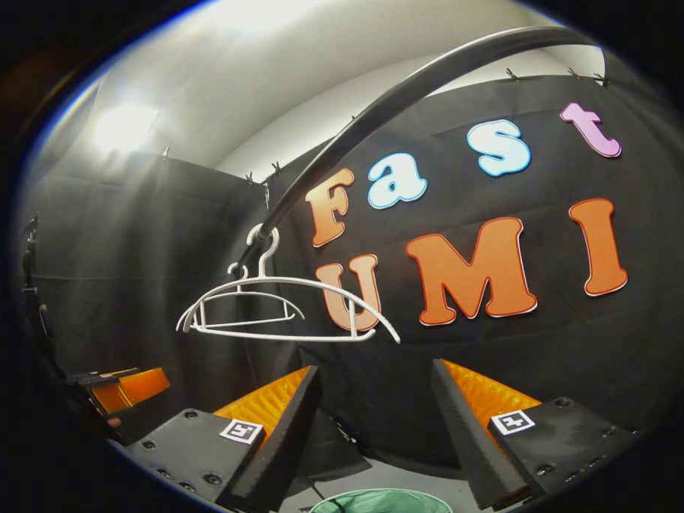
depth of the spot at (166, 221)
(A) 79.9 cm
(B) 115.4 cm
A
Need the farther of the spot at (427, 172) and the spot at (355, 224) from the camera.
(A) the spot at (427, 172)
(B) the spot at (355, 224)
B
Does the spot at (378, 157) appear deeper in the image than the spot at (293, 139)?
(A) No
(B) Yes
A
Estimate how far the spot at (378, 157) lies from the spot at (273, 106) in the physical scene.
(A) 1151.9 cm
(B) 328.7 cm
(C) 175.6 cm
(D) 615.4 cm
C
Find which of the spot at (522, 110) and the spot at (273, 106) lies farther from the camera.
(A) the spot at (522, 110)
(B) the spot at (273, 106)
B
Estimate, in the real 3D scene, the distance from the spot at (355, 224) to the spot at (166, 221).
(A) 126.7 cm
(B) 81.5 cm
B
